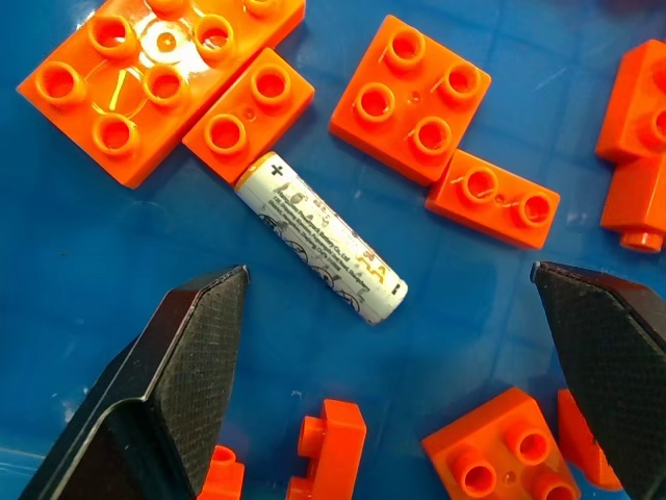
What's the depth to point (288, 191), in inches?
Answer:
About 3.9 in.
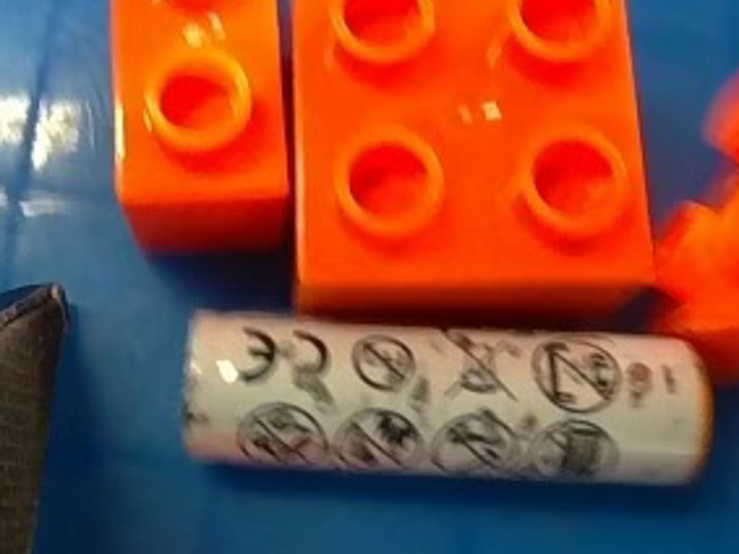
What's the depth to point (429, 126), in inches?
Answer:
About 3.8 in.
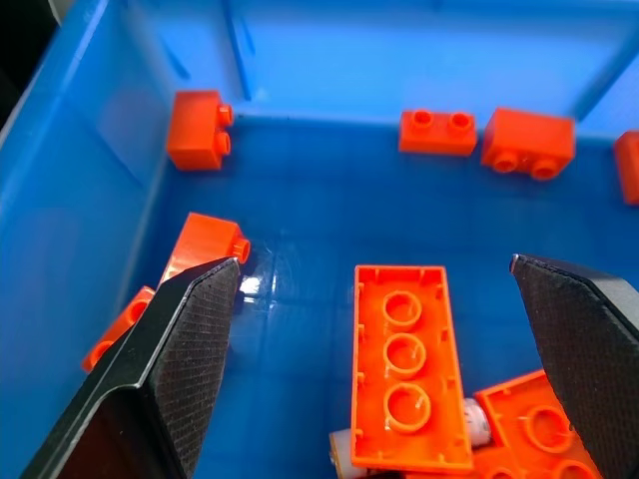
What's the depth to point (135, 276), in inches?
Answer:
About 6.5 in.
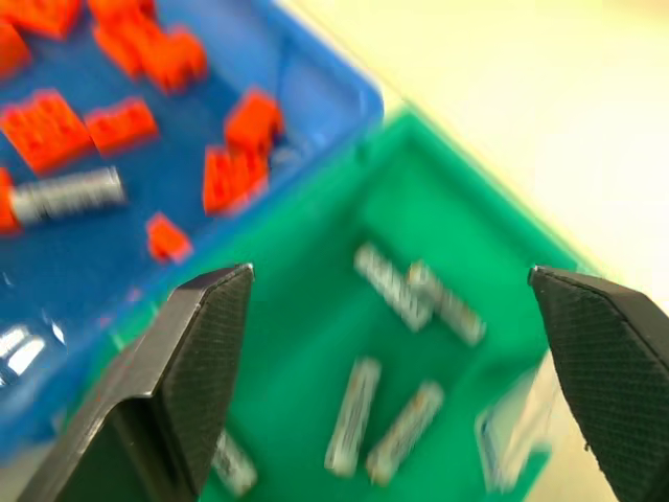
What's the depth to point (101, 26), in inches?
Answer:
About 10.0 in.
